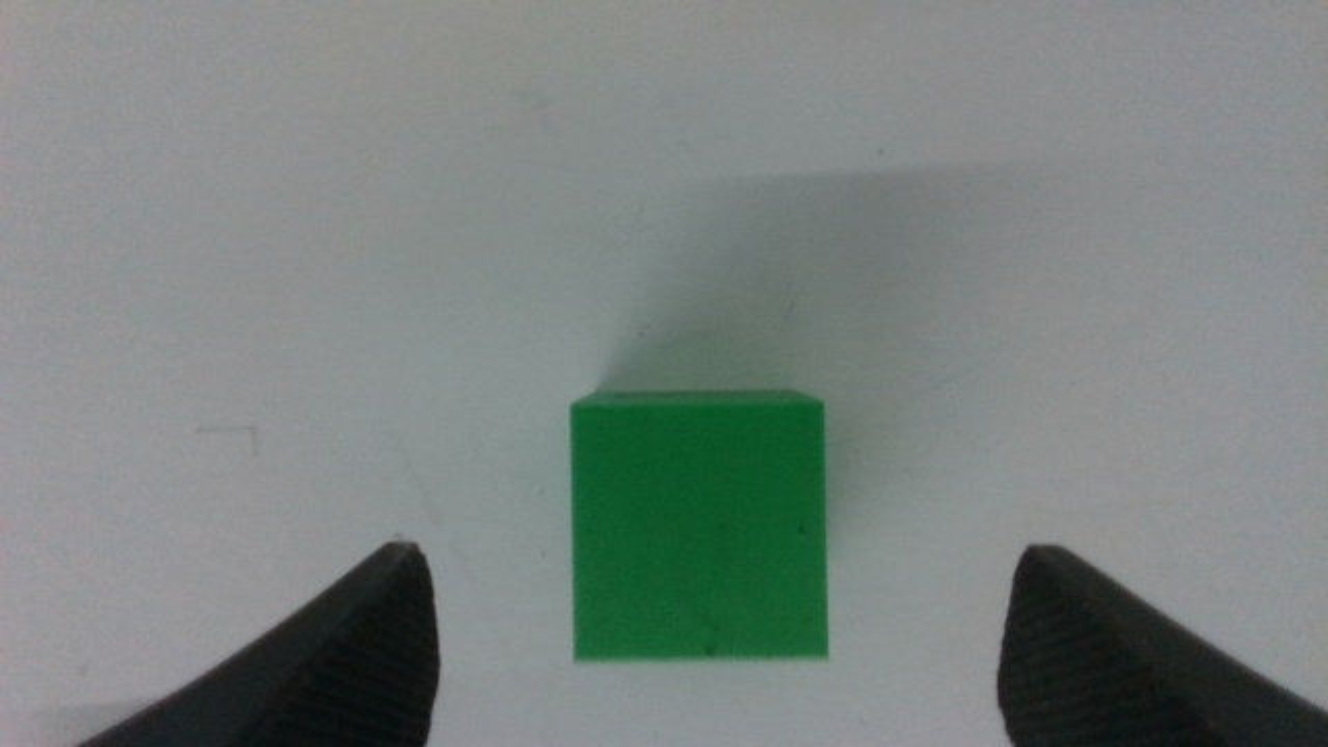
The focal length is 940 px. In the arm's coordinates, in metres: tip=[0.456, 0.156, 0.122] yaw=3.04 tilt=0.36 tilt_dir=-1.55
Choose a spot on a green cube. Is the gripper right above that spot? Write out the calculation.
Green cube: pixel (698, 463)
Where the gripper would land: (713, 534)
Gap right in the image ≈ -0.003 m
Gap up in the image ≈ 0.014 m
Image right, in the arm's axes = (cos(yaw), sin(yaw)) = (cos(3.04), sin(3.04)) = (-0.995, 0.101)
Image up, in the arm's axes = (-sin(yaw), cos(yaw)) = (-0.101, -0.995)
Move = gap right * image right + gap up * image up = -0.003 * (-0.995, 0.101) + 0.014 * (-0.101, -0.995) = (0.002, -0.014) m
New position = tip + move = (0.456, 0.156) + (0.002, -0.014) = (0.458, 0.142) m
Distance to move = sqrt(0.002^2 + (-0.014)^2) = 0.014 m
Lined up (within 0.02 m)? 0.014 < 0.02, so yes
